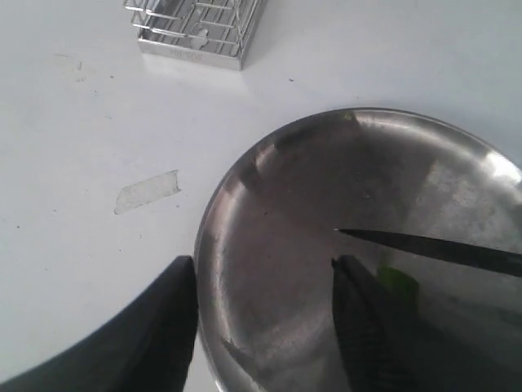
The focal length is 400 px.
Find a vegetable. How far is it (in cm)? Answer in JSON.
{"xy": [399, 282], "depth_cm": 25.8}
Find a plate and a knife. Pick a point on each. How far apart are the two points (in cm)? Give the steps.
Plate: at (285, 205), depth ~ 29.5 cm
Knife: at (432, 247), depth ~ 28.0 cm
Offset across the image ~ 10.4 cm
Depth offset = 29.5 - 28.0 = 1.5 cm
Distance = sqrt(offset across the image**2 + depth offset**2) = sqrt(10.4**2 + 1.5**2) = 10.5 cm
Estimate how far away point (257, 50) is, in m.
0.378
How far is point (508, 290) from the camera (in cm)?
26.5
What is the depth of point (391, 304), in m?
0.088
